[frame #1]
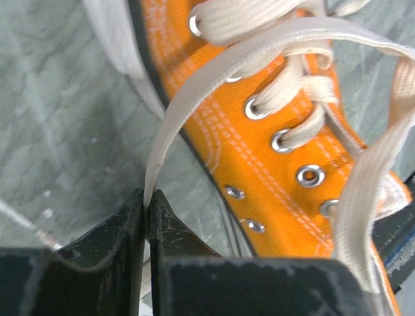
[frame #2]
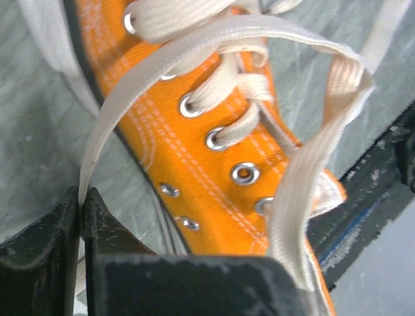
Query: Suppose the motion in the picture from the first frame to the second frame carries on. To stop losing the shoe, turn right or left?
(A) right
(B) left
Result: B
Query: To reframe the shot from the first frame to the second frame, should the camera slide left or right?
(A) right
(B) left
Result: A
